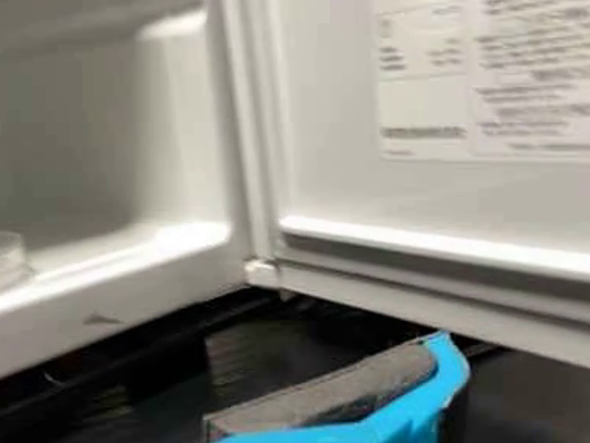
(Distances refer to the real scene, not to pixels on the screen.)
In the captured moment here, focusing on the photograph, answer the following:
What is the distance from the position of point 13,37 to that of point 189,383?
0.318m

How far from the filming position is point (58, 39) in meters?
0.521

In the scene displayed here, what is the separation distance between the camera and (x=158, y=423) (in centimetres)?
37.3

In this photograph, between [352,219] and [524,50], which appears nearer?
[524,50]

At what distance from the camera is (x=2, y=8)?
564 mm

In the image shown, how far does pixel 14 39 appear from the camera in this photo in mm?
562

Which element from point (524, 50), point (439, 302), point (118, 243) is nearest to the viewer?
point (524, 50)

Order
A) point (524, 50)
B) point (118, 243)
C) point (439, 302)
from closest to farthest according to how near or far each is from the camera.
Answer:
point (524, 50) → point (439, 302) → point (118, 243)

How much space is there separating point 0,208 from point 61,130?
0.110 meters

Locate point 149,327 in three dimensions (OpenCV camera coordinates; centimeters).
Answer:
(-8.5, 6.2, 41.4)

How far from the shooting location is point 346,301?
0.389 metres

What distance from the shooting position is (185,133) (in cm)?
44.4

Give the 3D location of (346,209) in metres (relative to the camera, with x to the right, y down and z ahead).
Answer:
(0.028, -0.006, 0.375)

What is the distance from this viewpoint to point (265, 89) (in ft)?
1.302

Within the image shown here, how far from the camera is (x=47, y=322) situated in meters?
0.360

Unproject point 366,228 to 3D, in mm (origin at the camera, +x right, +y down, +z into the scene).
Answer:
(37, 4, 363)

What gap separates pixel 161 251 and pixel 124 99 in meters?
0.120

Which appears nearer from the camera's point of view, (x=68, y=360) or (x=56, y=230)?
(x=68, y=360)

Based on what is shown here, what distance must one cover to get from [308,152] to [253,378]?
0.138 meters

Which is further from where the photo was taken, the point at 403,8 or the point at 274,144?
the point at 274,144

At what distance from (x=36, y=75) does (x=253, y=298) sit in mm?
251

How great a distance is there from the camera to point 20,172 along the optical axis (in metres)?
0.604

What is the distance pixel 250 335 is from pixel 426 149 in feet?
0.681
